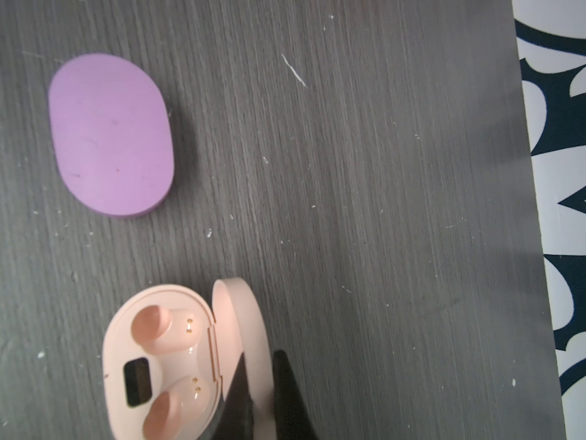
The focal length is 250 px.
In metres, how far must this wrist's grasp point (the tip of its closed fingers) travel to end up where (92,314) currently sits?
0.078

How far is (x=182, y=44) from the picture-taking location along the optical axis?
0.127 m

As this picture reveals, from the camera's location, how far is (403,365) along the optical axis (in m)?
0.203

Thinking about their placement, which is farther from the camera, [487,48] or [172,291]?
[487,48]

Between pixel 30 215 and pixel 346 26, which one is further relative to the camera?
pixel 346 26

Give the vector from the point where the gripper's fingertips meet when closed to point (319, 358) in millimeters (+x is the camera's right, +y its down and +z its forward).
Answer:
(28, 33, 68)

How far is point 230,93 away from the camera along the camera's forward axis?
140 mm

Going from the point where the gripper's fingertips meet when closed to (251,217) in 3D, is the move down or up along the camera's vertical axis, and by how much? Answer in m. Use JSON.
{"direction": "up", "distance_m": 0.053}

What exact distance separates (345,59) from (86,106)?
172mm

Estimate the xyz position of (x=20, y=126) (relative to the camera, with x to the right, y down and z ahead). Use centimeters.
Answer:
(-11.5, -3.7, 9.1)

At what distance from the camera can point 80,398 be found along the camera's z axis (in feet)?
0.313

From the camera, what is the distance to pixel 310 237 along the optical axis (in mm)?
163

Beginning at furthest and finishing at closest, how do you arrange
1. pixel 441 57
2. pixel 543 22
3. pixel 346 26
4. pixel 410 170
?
pixel 543 22 > pixel 441 57 > pixel 410 170 > pixel 346 26

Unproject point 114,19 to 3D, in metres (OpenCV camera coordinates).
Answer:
(-0.088, -0.092, 0.111)

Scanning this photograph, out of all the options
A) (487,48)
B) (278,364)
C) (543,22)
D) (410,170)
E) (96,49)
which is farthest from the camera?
(543,22)

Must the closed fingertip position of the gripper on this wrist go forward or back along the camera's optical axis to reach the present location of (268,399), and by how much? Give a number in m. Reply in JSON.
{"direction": "back", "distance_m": 0.022}

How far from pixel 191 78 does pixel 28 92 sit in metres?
0.071

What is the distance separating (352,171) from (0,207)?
0.192 meters

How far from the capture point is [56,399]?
9.1cm

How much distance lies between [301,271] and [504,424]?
29.3 centimetres

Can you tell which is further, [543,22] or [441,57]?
[543,22]

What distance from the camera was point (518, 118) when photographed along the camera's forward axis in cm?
33.8

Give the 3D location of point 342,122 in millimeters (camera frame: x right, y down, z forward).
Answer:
(35, -66, 185)

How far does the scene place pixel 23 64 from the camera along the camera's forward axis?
0.303 feet

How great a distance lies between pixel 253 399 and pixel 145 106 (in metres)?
0.107

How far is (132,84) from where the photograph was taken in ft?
0.303

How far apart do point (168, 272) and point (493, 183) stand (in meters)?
0.336
